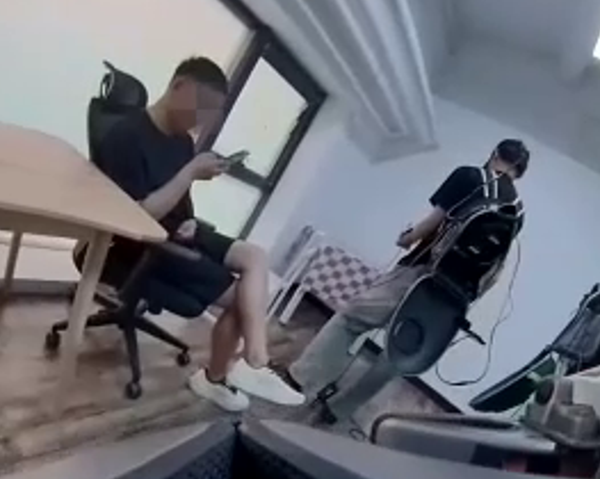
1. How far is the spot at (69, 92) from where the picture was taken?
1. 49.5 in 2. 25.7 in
1
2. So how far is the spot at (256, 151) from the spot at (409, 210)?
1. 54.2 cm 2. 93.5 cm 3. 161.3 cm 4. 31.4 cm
3
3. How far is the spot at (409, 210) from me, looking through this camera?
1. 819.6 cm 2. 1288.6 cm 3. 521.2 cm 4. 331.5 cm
4
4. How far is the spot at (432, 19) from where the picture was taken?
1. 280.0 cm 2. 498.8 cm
1
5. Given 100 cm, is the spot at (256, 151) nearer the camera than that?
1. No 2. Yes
1
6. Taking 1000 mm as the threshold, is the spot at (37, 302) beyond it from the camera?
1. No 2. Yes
2
